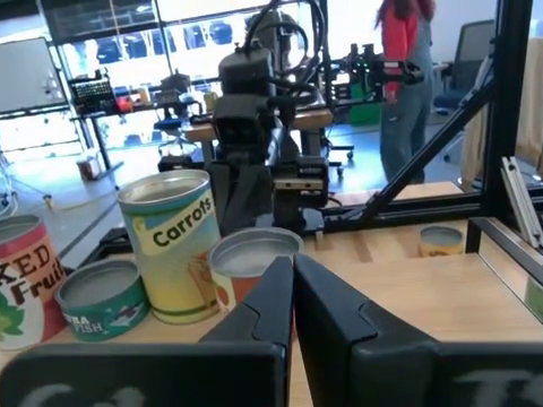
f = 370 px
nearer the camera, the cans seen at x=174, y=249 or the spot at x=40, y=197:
the cans seen at x=174, y=249
